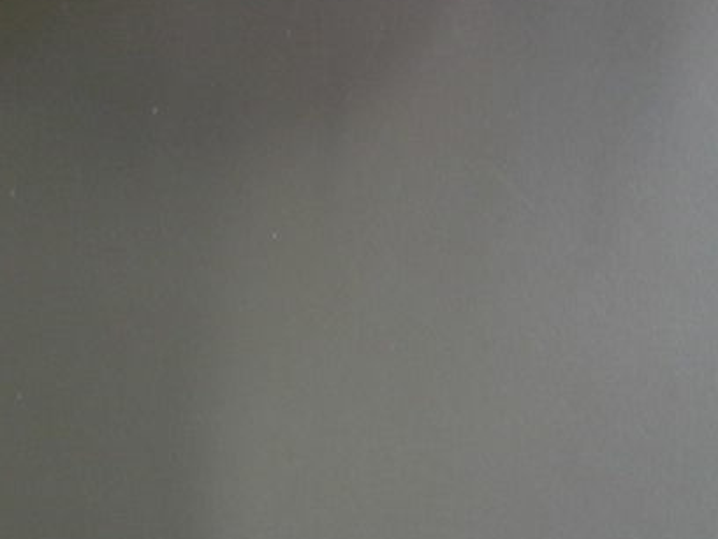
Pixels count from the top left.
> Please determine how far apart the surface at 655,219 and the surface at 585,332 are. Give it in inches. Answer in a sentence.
My estimate is 1.9 inches.
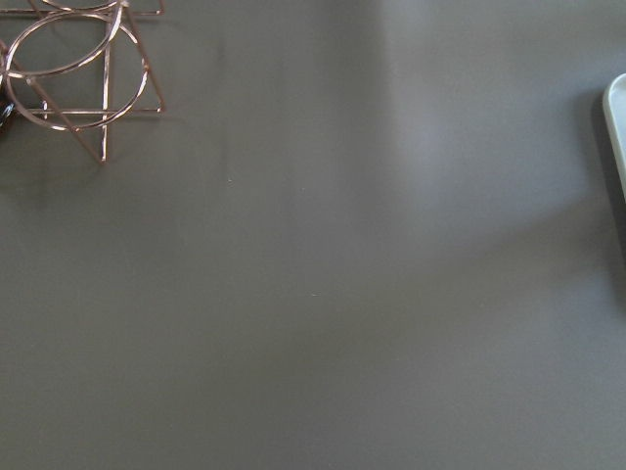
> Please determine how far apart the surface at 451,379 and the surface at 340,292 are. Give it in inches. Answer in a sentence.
My estimate is 4.1 inches.
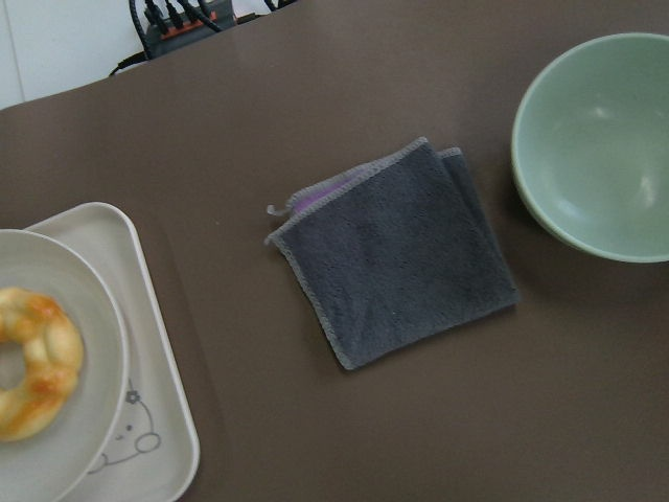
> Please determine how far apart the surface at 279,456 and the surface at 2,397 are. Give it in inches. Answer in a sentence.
My estimate is 7.5 inches.
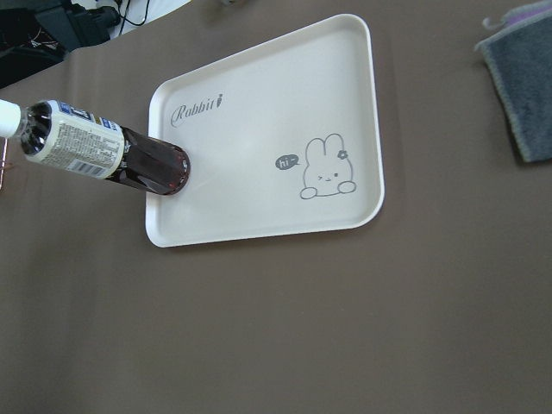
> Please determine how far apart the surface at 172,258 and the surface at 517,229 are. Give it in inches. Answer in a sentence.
My estimate is 14.3 inches.
